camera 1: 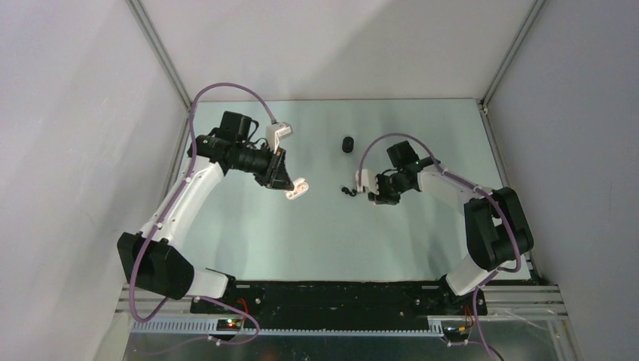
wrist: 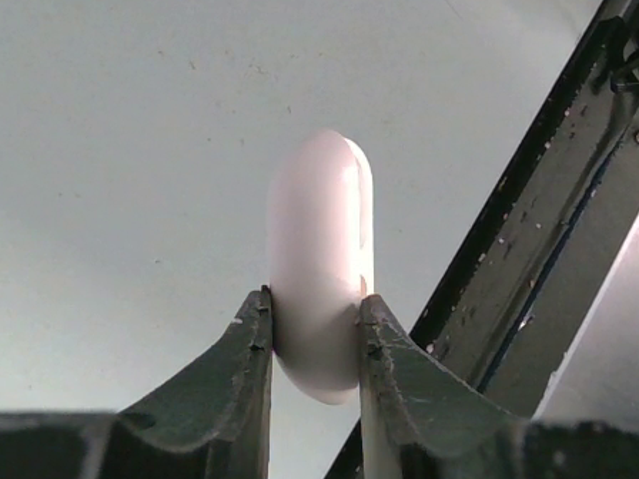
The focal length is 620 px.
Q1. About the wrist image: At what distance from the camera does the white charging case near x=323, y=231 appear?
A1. 137 millimetres

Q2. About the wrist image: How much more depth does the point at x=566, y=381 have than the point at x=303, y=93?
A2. 120 millimetres

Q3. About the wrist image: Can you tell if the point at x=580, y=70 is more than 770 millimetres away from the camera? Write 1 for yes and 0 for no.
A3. 0

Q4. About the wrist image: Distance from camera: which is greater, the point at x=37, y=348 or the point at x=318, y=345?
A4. the point at x=37, y=348

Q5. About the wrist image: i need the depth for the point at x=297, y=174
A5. 138 millimetres

